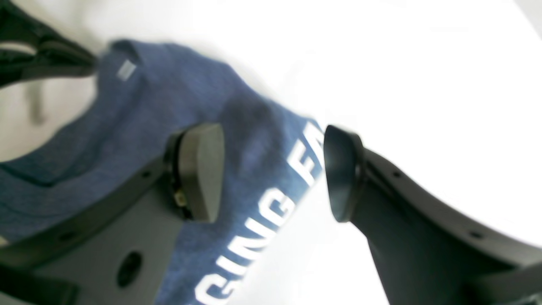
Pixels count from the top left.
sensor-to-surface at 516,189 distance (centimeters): 28.5
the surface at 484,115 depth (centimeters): 29.8
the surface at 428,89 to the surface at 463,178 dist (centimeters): 11.8
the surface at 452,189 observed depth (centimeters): 27.2
